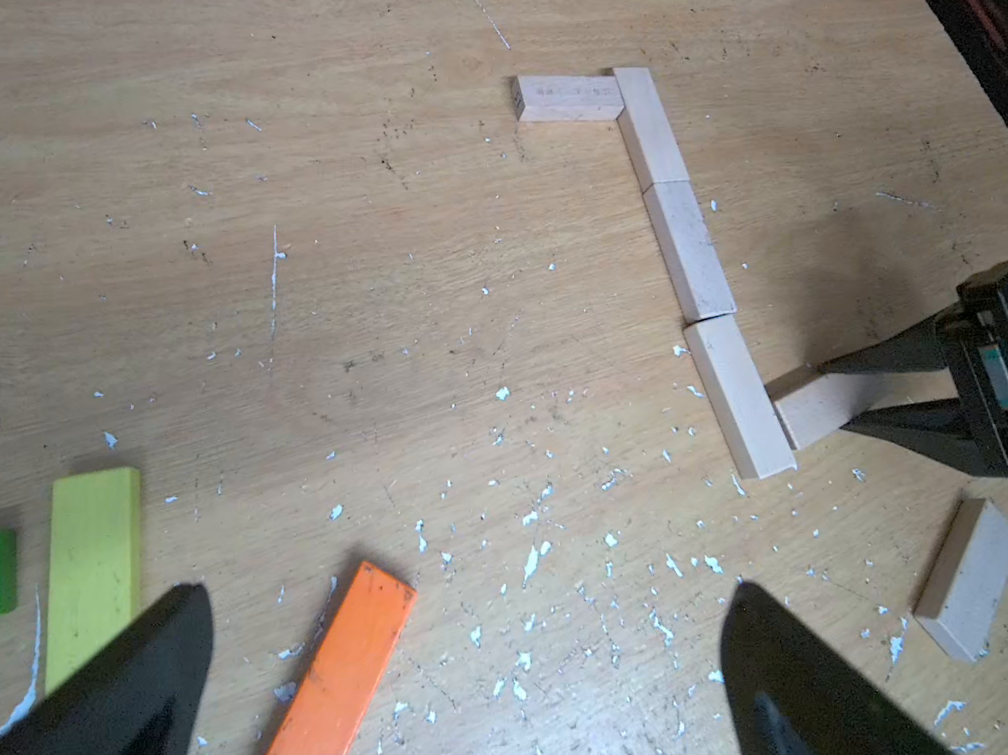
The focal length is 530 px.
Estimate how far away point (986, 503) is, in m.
0.33
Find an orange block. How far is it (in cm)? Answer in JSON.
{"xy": [334, 698], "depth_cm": 22.1}
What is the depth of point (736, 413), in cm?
31.3
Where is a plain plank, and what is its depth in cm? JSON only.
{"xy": [715, 340], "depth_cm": 32.6}
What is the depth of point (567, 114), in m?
0.37
